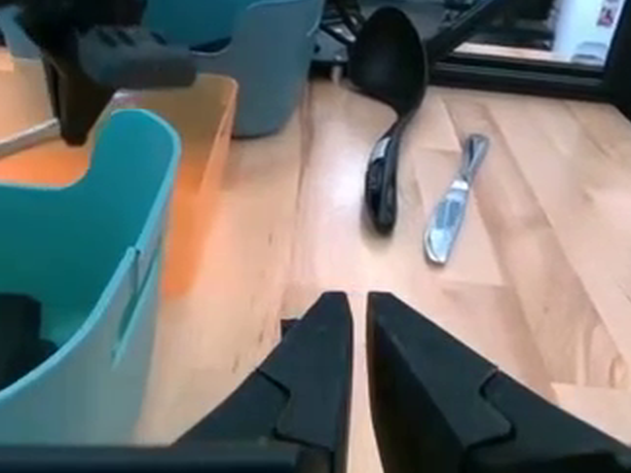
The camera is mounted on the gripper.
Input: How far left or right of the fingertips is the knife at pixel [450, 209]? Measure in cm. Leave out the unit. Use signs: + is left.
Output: -9.2
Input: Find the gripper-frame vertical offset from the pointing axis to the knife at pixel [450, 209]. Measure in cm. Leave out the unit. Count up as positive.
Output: -9.1
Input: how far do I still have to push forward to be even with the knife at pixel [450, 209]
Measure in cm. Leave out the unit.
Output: 32.4
